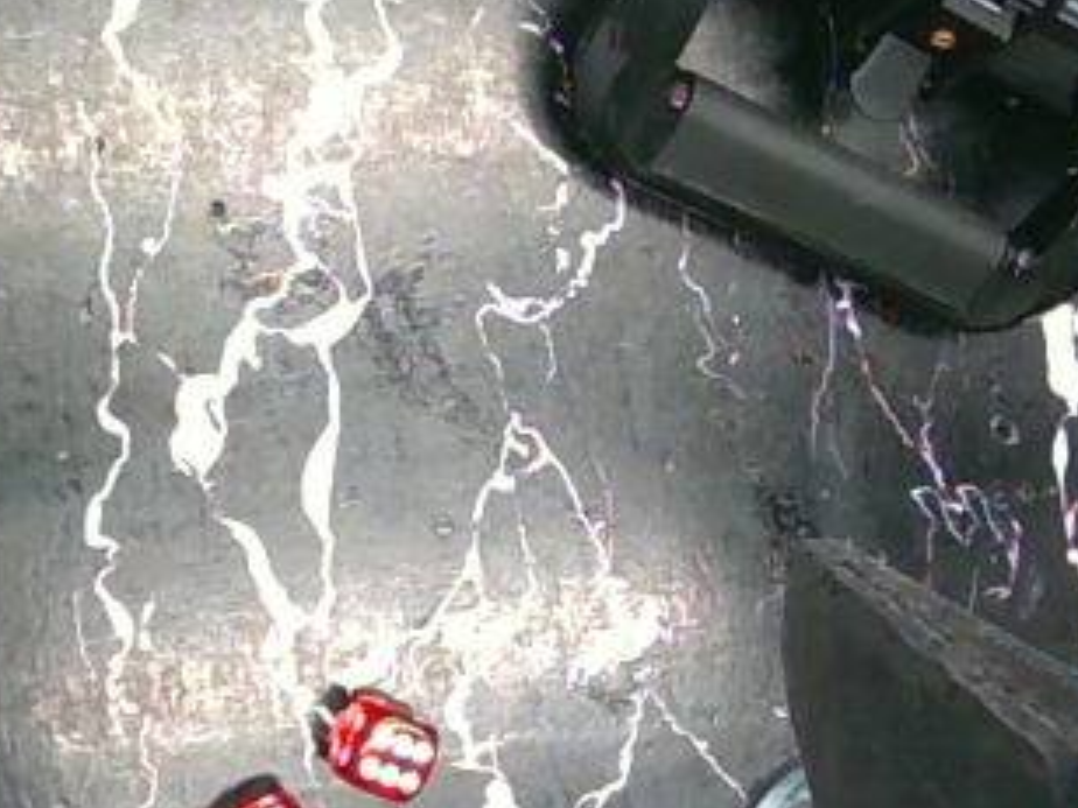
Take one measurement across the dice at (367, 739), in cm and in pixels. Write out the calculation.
True span ≈ 2.5 cm
Edge pixels: (330, 721), (433, 772)
Span in the image = √((433 − 330)² + (772 − 721)²) = 115 px
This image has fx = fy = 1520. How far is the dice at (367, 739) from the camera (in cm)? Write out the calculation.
Distance = focal length × true span / span in the image = 1520 × 2.5 / 115 = 33.0 cm
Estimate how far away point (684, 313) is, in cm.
34.8
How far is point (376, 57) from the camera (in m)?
0.325
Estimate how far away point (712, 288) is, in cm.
35.0
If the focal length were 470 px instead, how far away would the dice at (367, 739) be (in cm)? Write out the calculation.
Distance = focal length × true span / span in the image = 470 × 2.5 / 115 = 10.2 cm
